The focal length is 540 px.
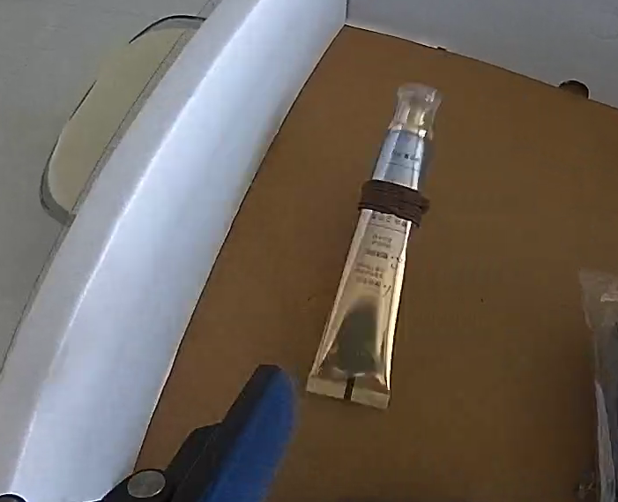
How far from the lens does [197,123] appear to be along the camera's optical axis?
0.585 ft

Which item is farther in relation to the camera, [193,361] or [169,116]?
[193,361]

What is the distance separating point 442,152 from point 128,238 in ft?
0.538

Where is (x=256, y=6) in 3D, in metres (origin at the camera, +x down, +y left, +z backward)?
(-0.088, 0.023, -0.186)

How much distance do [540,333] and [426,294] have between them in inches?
2.13

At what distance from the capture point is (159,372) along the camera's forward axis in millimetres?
212

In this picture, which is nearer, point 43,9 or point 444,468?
point 444,468

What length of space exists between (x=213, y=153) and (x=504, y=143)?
0.491 feet

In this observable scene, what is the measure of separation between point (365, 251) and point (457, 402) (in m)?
0.073

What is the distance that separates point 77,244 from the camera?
0.487ft

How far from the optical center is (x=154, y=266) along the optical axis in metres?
0.184

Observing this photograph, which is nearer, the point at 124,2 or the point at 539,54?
the point at 539,54

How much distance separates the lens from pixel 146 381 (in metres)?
0.203

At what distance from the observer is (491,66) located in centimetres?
28.3

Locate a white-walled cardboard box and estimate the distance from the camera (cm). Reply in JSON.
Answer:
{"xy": [128, 185], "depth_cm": 15.5}

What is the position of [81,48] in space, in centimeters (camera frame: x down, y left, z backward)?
(-45.9, 56.7, -115.8)

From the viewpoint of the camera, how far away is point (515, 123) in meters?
0.266

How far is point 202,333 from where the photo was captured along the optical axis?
23.0 centimetres
